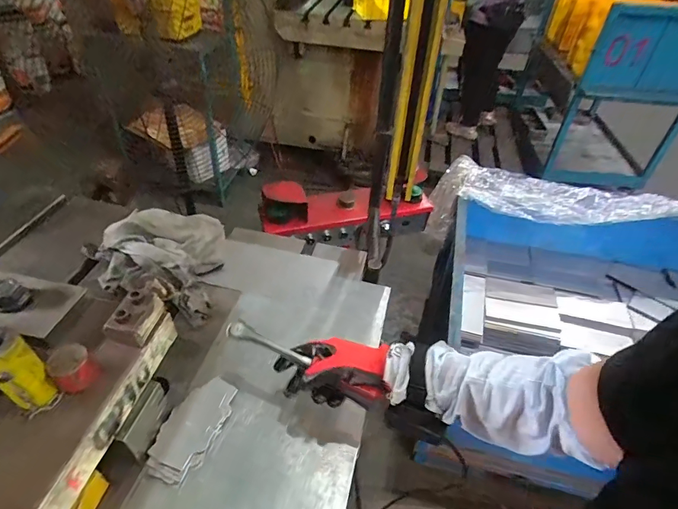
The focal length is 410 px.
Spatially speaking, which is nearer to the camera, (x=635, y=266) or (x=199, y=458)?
(x=199, y=458)

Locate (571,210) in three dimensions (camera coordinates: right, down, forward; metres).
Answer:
(0.922, -0.174, 1.614)

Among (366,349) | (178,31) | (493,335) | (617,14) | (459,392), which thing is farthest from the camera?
(178,31)

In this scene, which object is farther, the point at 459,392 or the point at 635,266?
the point at 635,266

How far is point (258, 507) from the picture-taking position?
49.7cm

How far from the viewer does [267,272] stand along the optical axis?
0.78 meters

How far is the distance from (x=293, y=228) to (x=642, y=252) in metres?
1.47

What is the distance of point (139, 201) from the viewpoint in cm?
254.8

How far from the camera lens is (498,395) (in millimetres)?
424

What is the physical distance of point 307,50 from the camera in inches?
97.17

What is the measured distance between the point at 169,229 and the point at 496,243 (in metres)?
1.41

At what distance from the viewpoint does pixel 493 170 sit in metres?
1.69

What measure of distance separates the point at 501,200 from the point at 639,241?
1.949 feet

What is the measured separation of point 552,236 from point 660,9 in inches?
57.78

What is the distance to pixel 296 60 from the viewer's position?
255.9cm

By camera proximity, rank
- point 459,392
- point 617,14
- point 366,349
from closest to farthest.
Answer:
point 459,392, point 366,349, point 617,14

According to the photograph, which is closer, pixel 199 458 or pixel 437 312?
pixel 199 458

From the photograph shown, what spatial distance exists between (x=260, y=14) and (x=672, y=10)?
7.181 feet

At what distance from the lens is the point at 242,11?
7.694 ft

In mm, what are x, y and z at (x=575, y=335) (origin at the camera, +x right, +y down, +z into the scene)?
(860, 294, 1480)

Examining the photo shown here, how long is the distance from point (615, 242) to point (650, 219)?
5.82 inches

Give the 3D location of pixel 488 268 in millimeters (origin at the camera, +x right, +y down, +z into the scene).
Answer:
(631, 58, 1715)

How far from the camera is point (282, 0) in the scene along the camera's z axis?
2396mm
